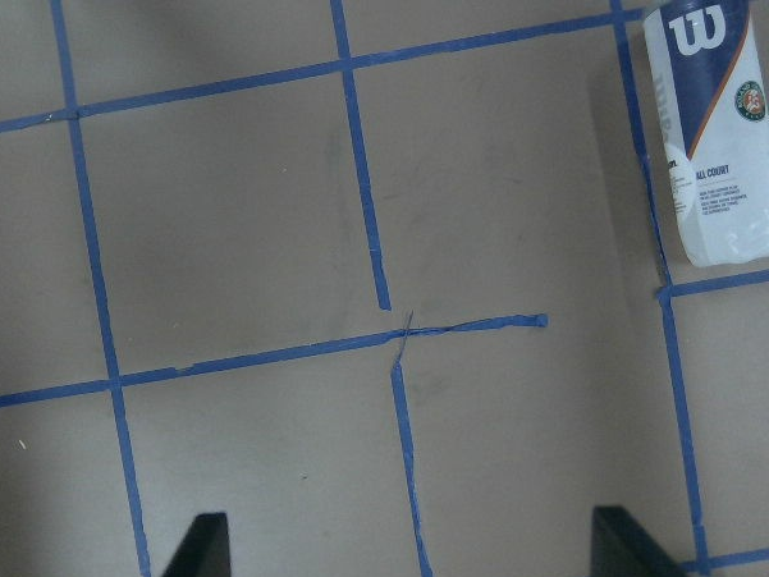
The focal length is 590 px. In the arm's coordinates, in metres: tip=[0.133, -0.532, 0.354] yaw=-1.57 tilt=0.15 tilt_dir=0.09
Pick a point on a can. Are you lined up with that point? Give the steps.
Can: pixel (708, 82)
Going straight down, the gripper lands at: (386, 396)
Offset right in the image ≈ 0.243 m
Offset up in the image ≈ 0.235 m
Image right, in the arm's axes = (cos(yaw), sin(yaw)) = (cos(-1.57), sin(-1.57)) = (0.001, -1.000)
Image up, in the arm's axes = (-sin(yaw), cos(yaw)) = (1.000, 0.001)
Move = offset right * image right + offset up * image up = 0.243 * (0.001, -1.000) + 0.235 * (1.000, 0.001) = (0.235, -0.243) m
Goal = tip + move = (0.133, -0.532) + (0.235, -0.243) = (0.368, -0.775) m
Length of the move = sqrt(0.235^2 + (-0.243)^2) = 0.338 m
Lined up (within 0.02 m)? 0.338 >= 0.02, so no
